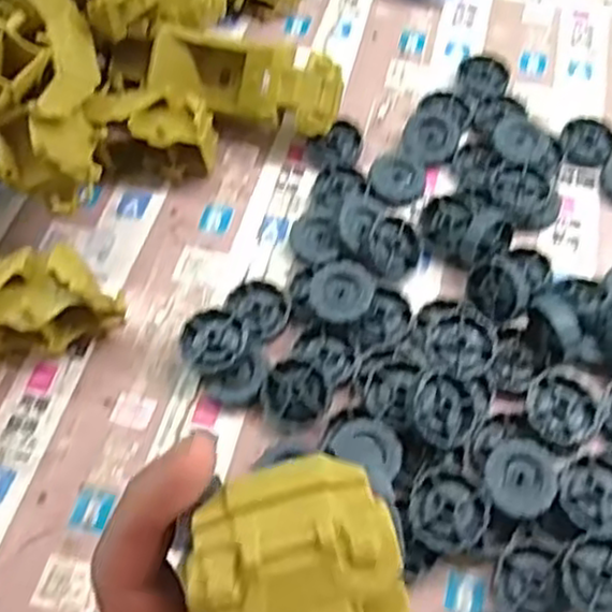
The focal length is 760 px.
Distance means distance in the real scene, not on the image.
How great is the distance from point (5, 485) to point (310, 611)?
295 mm

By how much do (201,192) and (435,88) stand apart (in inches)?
7.43

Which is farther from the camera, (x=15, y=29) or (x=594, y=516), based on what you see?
(x=15, y=29)

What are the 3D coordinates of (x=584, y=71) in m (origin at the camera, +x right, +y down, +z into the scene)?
(0.213, -0.179, 0.548)

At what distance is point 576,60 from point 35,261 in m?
0.411

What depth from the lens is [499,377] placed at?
435 millimetres

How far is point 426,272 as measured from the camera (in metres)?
0.477

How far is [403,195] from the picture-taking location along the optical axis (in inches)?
19.63

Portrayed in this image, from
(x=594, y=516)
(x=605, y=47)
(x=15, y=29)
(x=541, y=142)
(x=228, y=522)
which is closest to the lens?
(x=228, y=522)

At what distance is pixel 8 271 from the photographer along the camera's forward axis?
1.443ft

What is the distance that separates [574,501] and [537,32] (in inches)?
14.49

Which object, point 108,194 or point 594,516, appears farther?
point 108,194

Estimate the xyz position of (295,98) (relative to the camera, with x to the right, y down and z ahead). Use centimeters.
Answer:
(-0.7, -13.5, 48.3)

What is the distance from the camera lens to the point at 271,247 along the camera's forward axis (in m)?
0.493

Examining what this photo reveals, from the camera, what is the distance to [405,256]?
47.2 centimetres

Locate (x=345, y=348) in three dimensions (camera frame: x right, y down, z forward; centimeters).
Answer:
(2.4, 2.4, 44.8)

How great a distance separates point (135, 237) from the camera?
0.510 m

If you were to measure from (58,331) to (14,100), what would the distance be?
13.6cm

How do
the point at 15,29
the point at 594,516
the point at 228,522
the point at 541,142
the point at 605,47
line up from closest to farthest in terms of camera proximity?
1. the point at 228,522
2. the point at 594,516
3. the point at 15,29
4. the point at 541,142
5. the point at 605,47

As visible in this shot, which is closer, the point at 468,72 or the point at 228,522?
the point at 228,522

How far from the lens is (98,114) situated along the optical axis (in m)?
0.486

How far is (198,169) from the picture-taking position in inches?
20.30

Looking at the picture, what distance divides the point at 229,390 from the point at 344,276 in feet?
0.303
